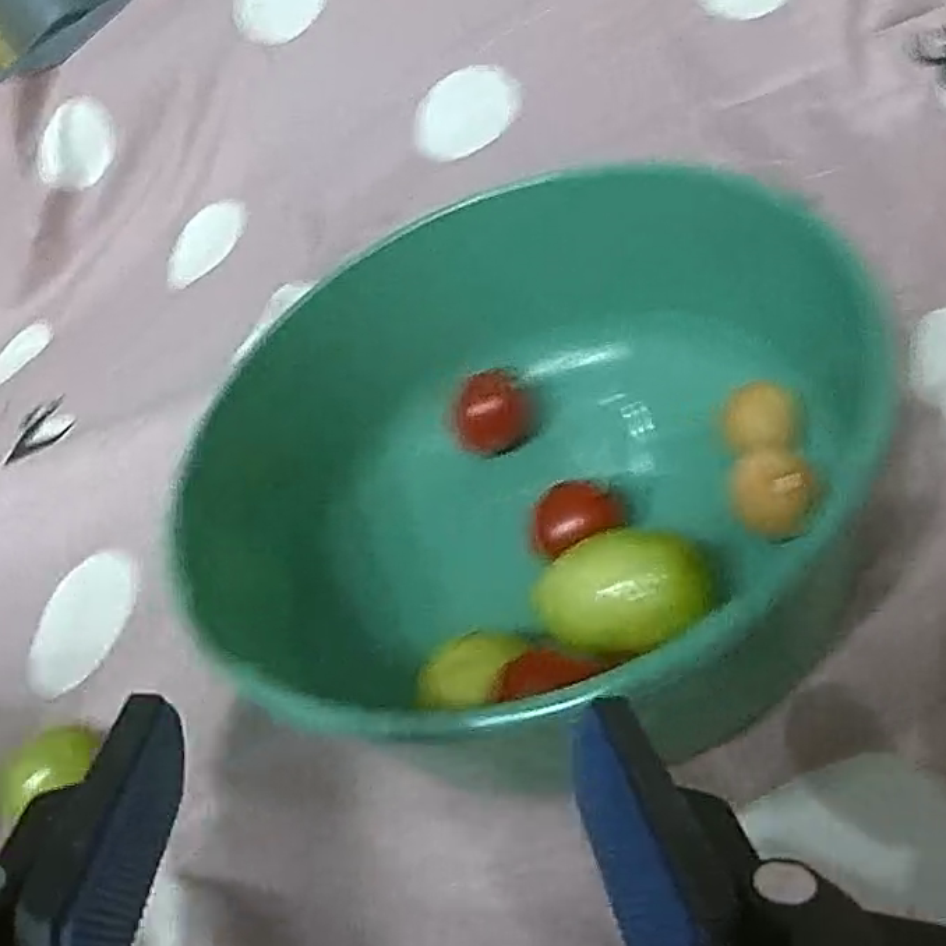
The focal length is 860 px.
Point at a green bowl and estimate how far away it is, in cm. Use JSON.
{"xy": [336, 535], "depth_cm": 30.8}
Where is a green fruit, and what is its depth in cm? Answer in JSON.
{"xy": [624, 590], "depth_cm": 21.7}
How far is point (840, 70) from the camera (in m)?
0.367
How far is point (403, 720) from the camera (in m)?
0.164
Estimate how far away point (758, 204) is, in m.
0.229
